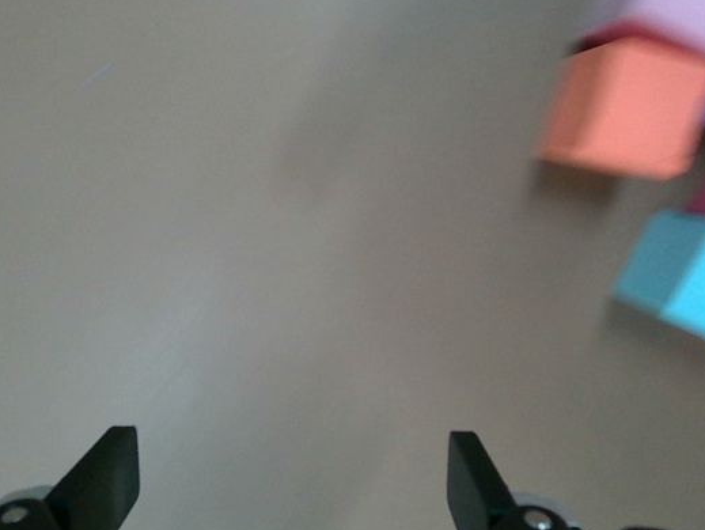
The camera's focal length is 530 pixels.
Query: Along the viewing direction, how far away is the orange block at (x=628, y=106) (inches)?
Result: 11.0 in
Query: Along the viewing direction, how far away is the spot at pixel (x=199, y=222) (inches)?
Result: 13.5 in
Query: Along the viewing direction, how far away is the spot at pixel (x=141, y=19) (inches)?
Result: 12.4 in
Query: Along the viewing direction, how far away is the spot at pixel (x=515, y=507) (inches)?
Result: 4.6 in
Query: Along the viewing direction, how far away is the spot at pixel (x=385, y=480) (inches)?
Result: 15.6 in
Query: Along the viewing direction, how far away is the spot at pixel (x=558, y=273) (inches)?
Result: 14.6 in
